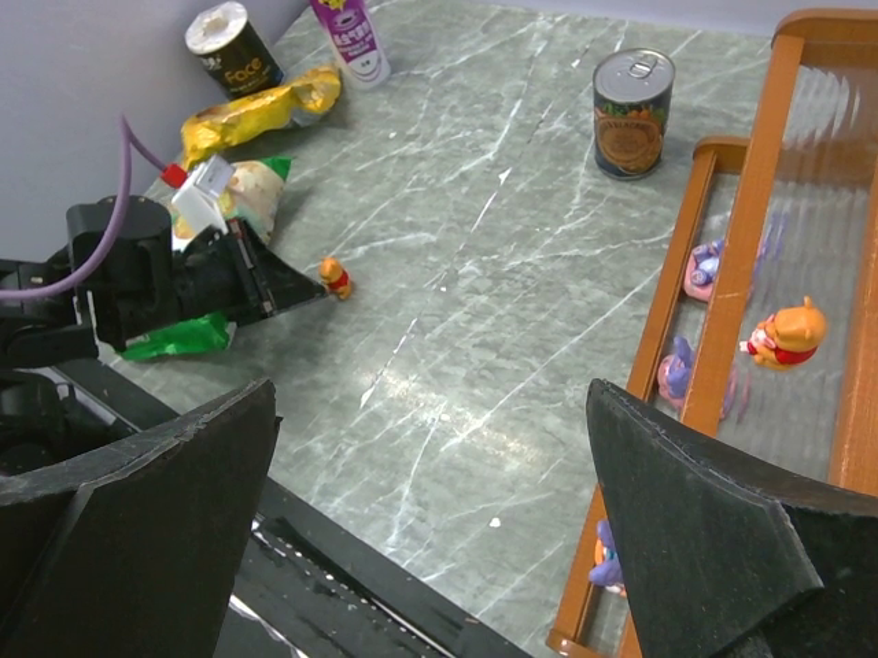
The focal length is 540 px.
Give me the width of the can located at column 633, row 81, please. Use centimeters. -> 7.0 centimeters
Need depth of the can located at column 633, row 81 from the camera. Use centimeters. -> Maybe 50.6 centimeters.
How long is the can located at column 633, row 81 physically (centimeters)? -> Around 12.5 centimeters, longest side.
